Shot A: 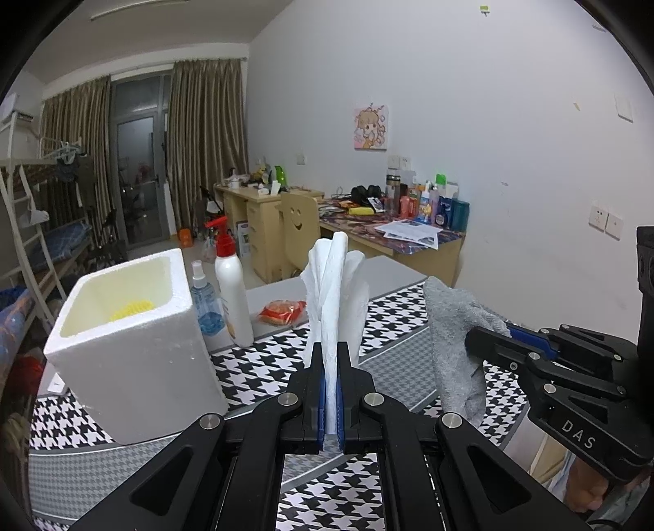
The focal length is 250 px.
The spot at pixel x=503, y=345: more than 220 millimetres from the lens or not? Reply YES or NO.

NO

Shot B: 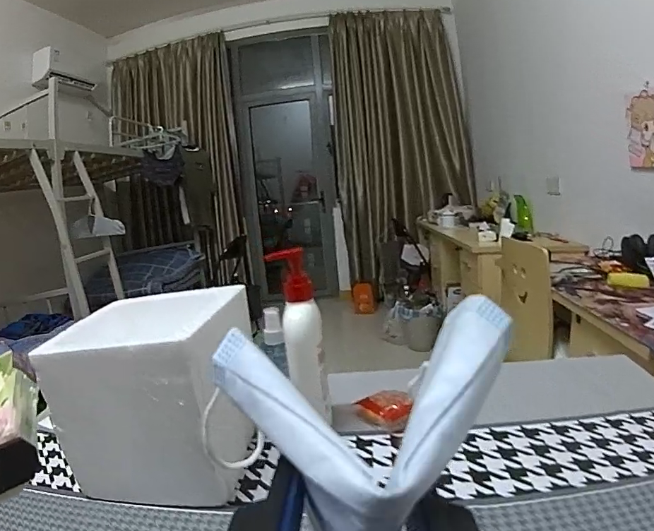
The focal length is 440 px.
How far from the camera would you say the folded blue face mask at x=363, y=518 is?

81 millimetres

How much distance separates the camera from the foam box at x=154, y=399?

312 millimetres

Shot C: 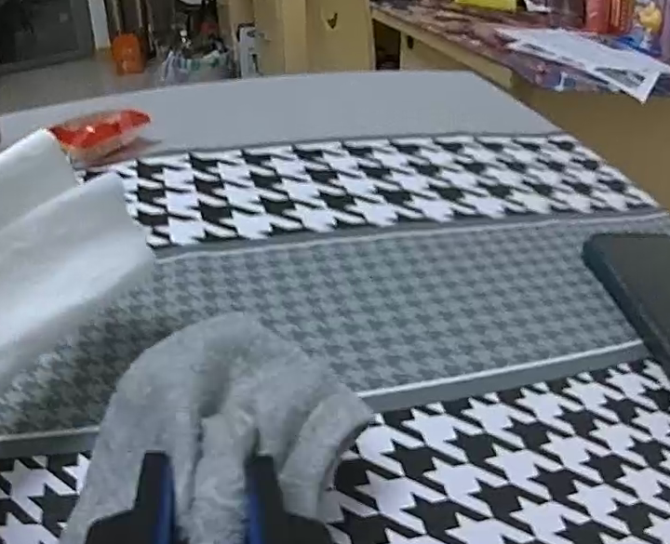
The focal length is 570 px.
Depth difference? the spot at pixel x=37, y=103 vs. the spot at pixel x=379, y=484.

2547 millimetres

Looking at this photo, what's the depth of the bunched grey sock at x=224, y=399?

137 millimetres

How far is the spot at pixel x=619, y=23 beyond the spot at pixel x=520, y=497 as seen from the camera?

742 millimetres

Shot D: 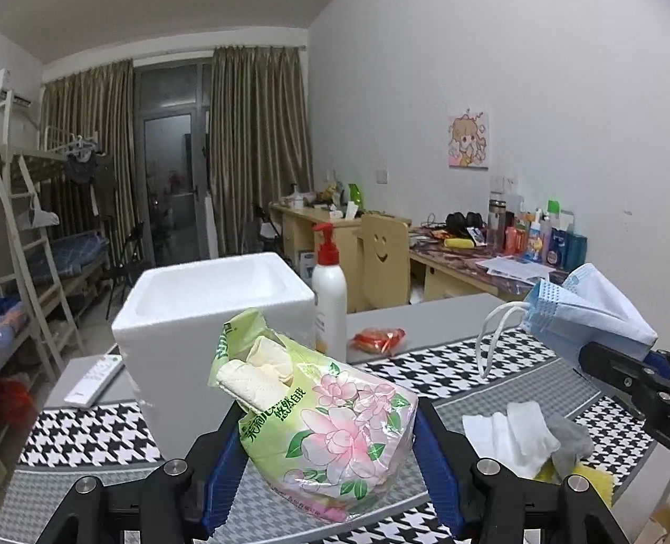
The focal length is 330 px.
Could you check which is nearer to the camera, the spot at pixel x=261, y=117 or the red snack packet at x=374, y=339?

the red snack packet at x=374, y=339

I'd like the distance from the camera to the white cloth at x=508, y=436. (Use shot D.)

275 millimetres

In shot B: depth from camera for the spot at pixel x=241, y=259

3590 millimetres

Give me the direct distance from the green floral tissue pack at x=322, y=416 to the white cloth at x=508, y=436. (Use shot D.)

291 millimetres

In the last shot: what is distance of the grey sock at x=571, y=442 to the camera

248 millimetres

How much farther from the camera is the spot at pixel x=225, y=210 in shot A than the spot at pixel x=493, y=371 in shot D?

2291 millimetres

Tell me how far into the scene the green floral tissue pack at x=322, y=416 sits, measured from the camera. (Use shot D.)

92 millimetres

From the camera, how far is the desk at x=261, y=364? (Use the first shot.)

347 millimetres

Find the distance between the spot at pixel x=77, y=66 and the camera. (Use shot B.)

3283 millimetres

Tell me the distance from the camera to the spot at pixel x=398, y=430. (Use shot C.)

198 millimetres

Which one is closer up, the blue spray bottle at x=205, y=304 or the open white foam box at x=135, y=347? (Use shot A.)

the open white foam box

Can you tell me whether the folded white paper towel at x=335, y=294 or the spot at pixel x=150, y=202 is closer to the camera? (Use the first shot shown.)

the folded white paper towel at x=335, y=294

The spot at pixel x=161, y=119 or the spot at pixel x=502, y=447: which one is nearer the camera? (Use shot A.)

the spot at pixel x=502, y=447

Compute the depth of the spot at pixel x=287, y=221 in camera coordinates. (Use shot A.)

1323 millimetres

